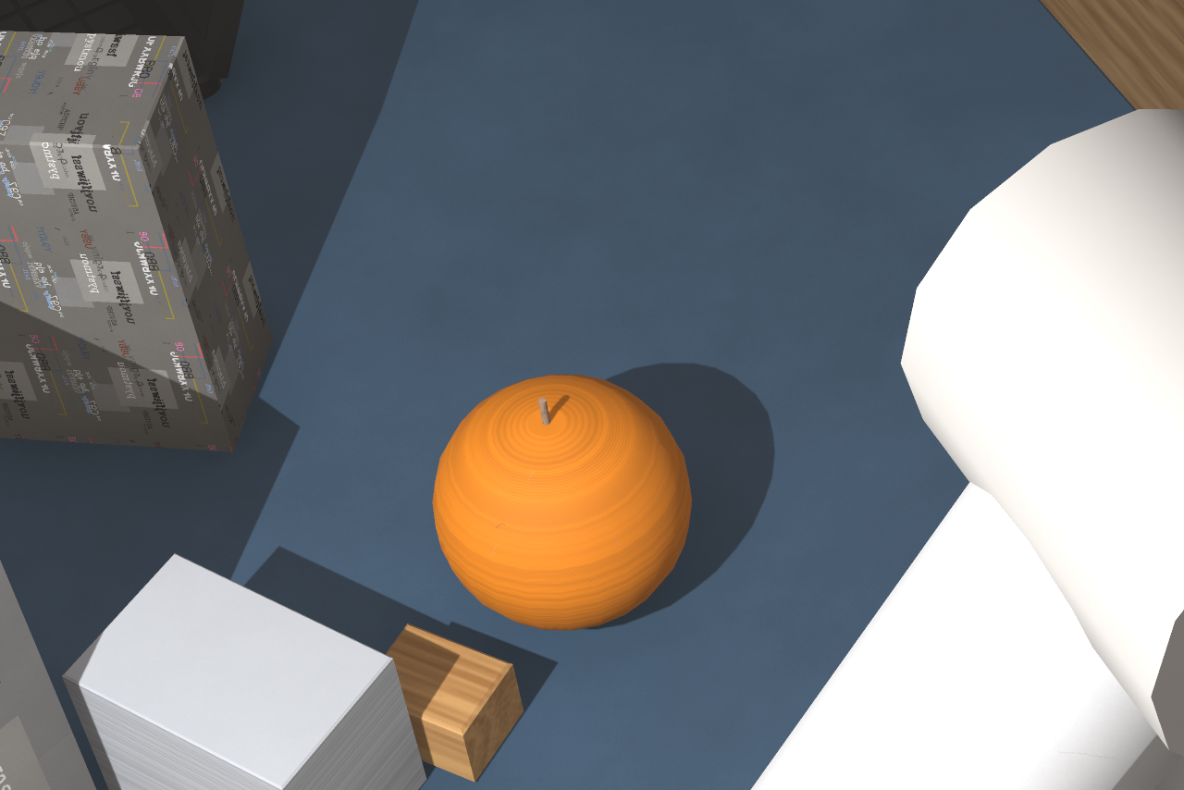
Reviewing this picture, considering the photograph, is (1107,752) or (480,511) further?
(480,511)

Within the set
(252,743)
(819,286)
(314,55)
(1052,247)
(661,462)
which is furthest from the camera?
(314,55)

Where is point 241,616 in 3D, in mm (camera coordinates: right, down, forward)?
(-107, 68, 918)

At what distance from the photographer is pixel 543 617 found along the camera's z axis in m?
0.948

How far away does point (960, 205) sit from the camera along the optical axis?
43.00 inches

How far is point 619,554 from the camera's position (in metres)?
0.934

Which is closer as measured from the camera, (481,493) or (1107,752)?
(1107,752)

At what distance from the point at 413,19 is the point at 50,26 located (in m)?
0.146

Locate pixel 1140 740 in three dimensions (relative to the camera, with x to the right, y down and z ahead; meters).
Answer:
(0.106, 0.067, 0.580)

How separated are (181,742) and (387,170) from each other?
0.317m

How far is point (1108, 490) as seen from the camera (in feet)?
1.764

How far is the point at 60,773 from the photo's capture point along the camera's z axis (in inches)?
35.98

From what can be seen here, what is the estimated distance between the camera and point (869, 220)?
1093mm

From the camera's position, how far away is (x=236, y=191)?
45.10 inches

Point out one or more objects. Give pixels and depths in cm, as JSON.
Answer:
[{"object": "block", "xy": [455, 699], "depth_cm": 93.3}]

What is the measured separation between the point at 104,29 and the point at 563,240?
0.744ft

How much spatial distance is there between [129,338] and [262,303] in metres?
0.070

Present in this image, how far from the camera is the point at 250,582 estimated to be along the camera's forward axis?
3.319 feet
